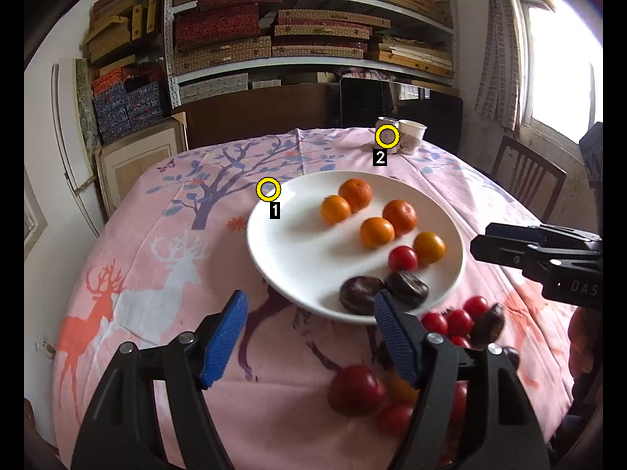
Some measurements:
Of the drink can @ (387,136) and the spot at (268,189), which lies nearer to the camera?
spot at (268,189)
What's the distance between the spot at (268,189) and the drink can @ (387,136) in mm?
337
